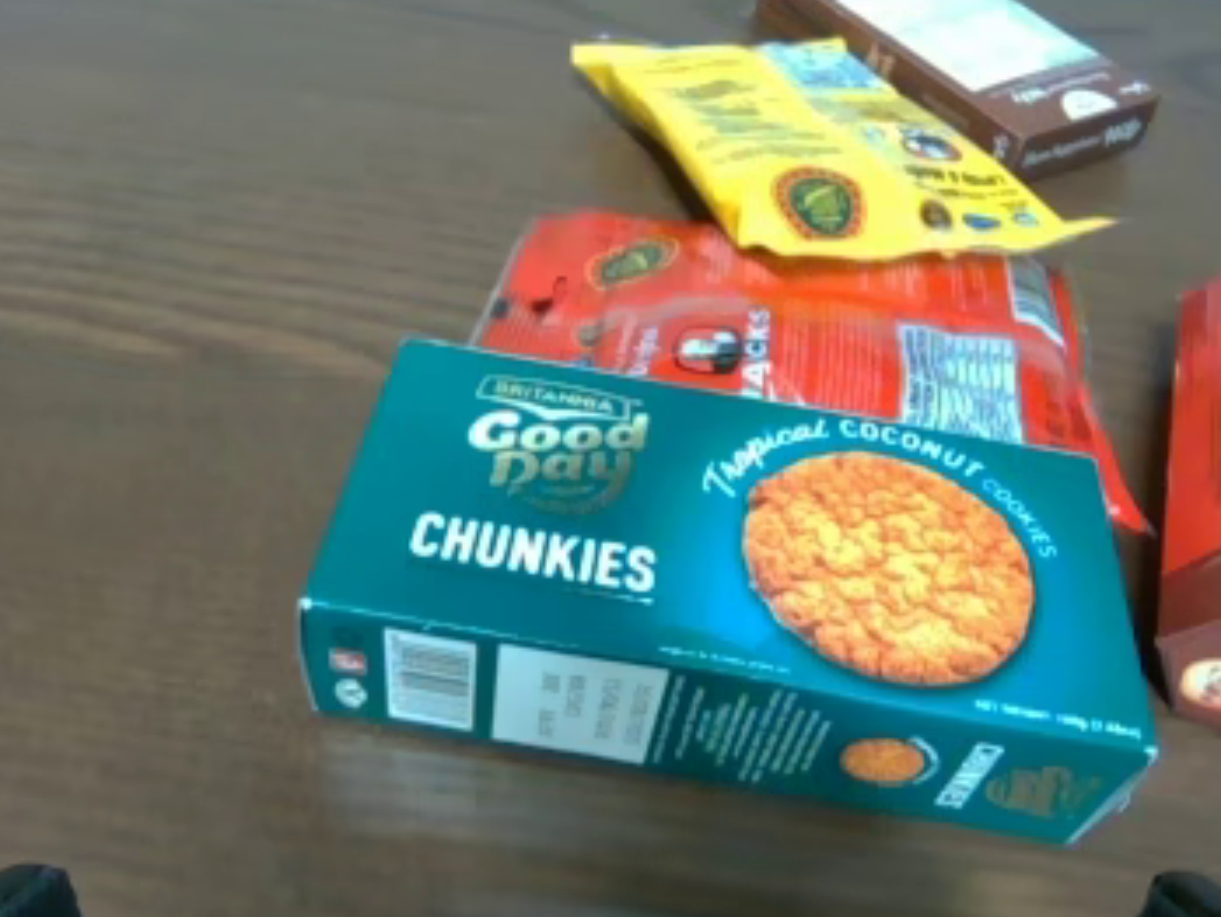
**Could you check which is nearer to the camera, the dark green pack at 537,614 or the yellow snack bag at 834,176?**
dark green pack

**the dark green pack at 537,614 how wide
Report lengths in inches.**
3.3

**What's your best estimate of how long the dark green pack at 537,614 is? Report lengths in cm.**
15.9

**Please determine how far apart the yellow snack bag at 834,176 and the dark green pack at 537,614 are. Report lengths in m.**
0.188

